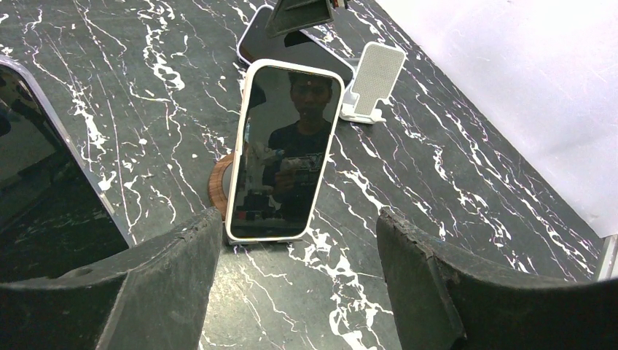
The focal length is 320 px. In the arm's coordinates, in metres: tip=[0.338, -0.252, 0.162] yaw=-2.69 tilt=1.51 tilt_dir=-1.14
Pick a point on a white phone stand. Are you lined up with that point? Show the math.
White phone stand: pixel (378, 65)
Spot straight below the gripper: (228, 296)
Error right in the image ~ 0.135 m
Error up in the image ~ 0.280 m
Image right, in the arm's axes = (cos(yaw), sin(yaw)) = (cos(-2.69), sin(-2.69)) = (-0.900, -0.436)
Image up, in the arm's axes = (-sin(yaw), cos(yaw)) = (0.436, -0.900)
Move = error right * image right + error up * image up = 0.135 * (-0.900, -0.436) + 0.280 * (0.436, -0.900) = (0.001, -0.311) m
Target = tip + move = (0.338, -0.252) + (0.001, -0.311) = (0.339, -0.563) m
Length of the move = sqrt(0.001**2 + (-0.311)**2) = 0.311 m
Lined up (within 0.02 m)? 0.311 >= 0.02, so no
